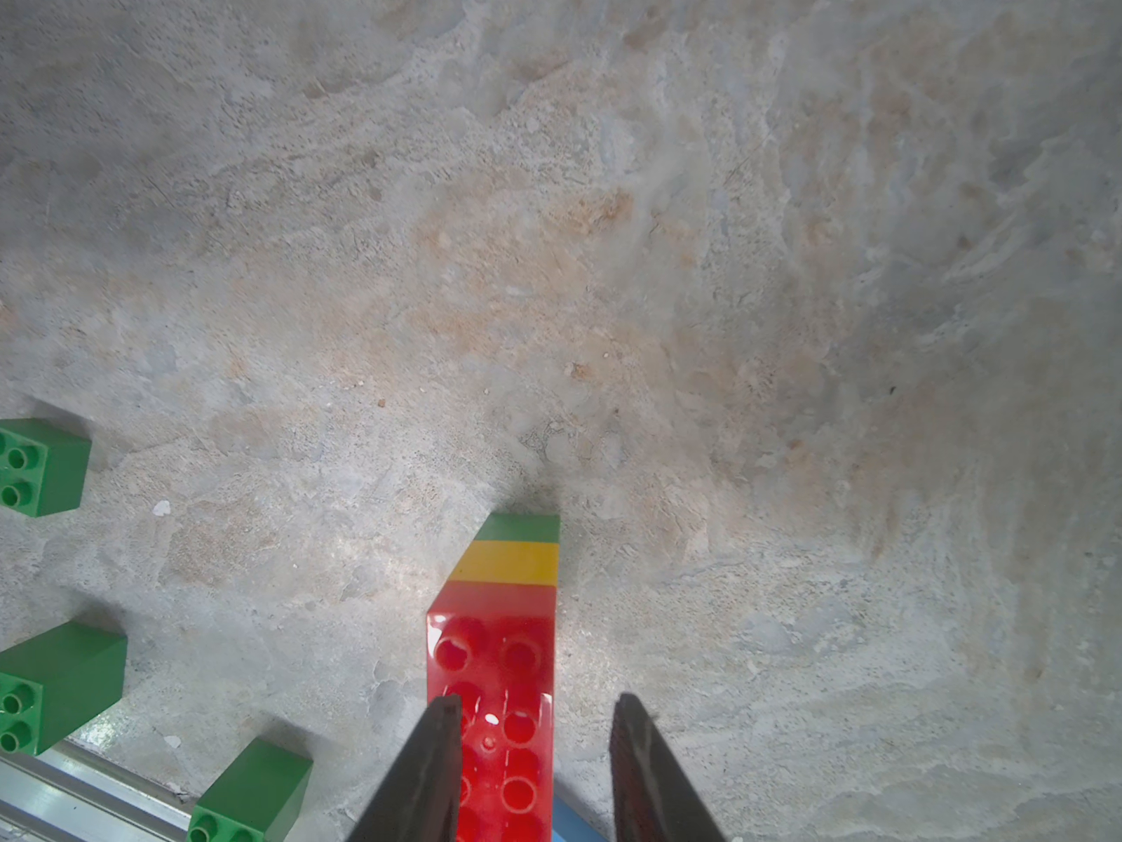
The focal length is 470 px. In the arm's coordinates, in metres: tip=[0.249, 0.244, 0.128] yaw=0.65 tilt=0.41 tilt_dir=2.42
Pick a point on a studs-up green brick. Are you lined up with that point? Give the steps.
Studs-up green brick: at (41, 688)
Where the gripper would land: (547, 635)
Error right in the picture ~ -0.216 m
Error up in the picture ~ -0.053 m
Picture right, in the arm's axes = (cos(yaw), sin(yaw)) = (cos(0.65), sin(0.65)) = (0.796, 0.605)
Picture up, in the arm's axes = (-sin(yaw), cos(yaw)) = (-0.605, 0.796)
Move = error right * picture right + error up * picture up = -0.216 * (0.796, 0.605) + (-0.053) * (-0.605, 0.796) = (-0.140, -0.173) m
New position = tip + move = (0.249, 0.244) + (-0.140, -0.173) = (0.109, 0.071) m
Distance to move = sqrt((-0.140)**2 + (-0.173)**2) = 0.223 m
Lined up (within 0.02 m)? 0.223 >= 0.02, so no
